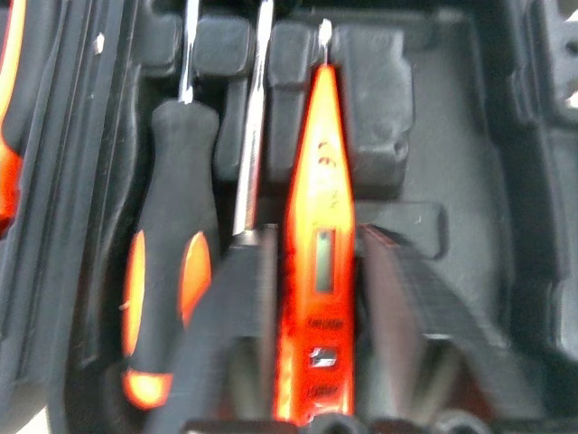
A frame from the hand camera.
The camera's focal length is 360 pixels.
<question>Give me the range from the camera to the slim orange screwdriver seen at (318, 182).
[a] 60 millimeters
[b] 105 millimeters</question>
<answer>[b]</answer>
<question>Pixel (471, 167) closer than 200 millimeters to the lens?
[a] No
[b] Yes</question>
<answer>[b]</answer>
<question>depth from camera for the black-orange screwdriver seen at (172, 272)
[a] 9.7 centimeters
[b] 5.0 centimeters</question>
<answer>[a]</answer>
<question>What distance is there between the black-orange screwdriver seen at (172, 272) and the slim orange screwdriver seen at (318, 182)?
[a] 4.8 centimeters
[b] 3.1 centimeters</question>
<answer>[a]</answer>
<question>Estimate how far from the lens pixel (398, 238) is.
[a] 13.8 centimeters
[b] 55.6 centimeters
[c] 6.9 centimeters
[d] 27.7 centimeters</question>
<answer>[a]</answer>
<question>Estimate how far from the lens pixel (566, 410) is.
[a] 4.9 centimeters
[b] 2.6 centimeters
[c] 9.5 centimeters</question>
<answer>[c]</answer>
